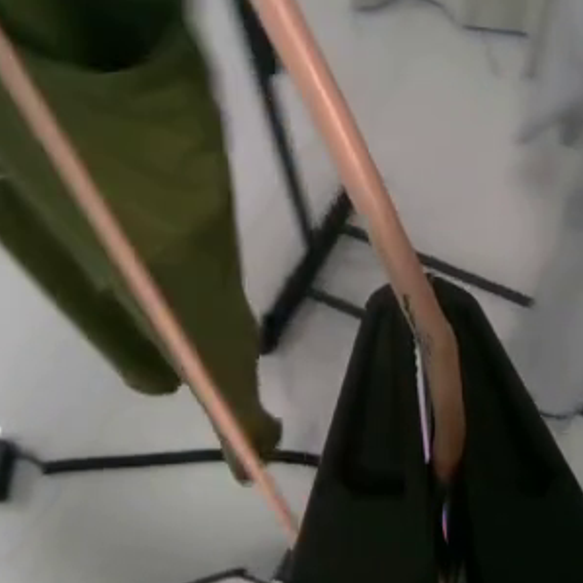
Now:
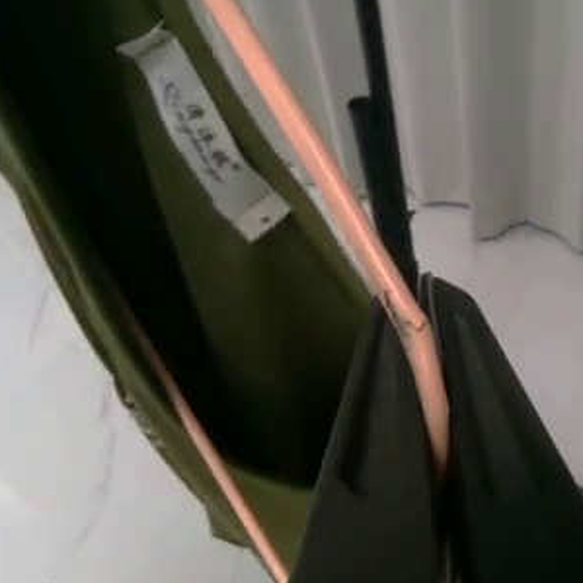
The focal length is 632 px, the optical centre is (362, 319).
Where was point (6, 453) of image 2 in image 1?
out of view
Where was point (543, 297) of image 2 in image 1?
[423, 75]
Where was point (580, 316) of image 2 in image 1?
[459, 96]
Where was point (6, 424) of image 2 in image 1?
out of view
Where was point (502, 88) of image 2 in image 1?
out of view
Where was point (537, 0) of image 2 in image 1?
out of view
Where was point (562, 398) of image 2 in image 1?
[437, 179]
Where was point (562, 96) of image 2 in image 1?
out of view
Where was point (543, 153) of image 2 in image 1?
out of view
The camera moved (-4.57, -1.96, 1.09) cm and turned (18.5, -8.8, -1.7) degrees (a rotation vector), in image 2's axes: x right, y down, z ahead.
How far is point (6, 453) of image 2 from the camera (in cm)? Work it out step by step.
Match in image 1: out of view, so can't triangulate
Estimated depth ≈ 135.6 cm
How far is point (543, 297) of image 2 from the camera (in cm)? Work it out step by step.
Match in image 1: (423, 75)
Lens distortion: small
With the camera's turn undone = (423, 75) rotated by (-18.5, 8.8, 1.7) degrees = (521, 290)
Disparity in x = 521 - 543 = -22 px
Pixels from centre = 521 - 362 = 159 px
Depth = (focal length × move right - pixels from centre × move ahead) / disparity = (632 × (-4.57) - 159 × 1.09) / (-22) = (-2888.24 - 173.31) / (-22) = -3061.55 / (-22) = 139.2 cm
